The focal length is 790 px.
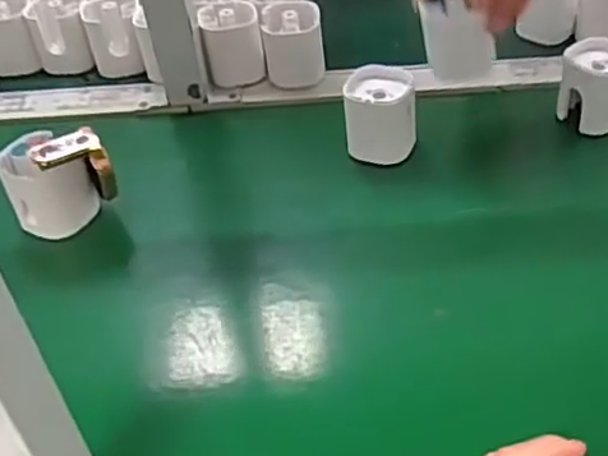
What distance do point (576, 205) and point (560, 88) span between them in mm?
120

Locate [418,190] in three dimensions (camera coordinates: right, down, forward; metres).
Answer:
(0.103, -0.033, 0.700)

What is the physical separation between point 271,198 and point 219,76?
0.152 m

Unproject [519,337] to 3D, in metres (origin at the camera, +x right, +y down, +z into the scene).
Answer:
(0.204, 0.105, 0.737)

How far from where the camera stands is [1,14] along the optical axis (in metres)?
0.801

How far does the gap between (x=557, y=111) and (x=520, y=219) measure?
106mm

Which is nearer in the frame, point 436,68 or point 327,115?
point 436,68

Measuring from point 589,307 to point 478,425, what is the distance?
15.7 centimetres

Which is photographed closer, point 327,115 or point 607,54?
point 607,54

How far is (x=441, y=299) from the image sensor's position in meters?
0.717

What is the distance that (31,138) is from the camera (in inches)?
25.22

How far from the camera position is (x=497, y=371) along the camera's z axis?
73.6 cm

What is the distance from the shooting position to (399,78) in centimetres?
64.9

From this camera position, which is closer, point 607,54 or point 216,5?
point 607,54

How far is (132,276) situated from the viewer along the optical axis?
0.650 meters

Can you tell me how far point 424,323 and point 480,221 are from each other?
4.22 inches

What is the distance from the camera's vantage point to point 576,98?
66.9 centimetres

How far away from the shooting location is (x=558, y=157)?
712 mm

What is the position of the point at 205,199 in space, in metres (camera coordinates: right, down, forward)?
(-0.083, -0.024, 0.685)

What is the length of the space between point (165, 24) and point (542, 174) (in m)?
0.365

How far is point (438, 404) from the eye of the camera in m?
0.722
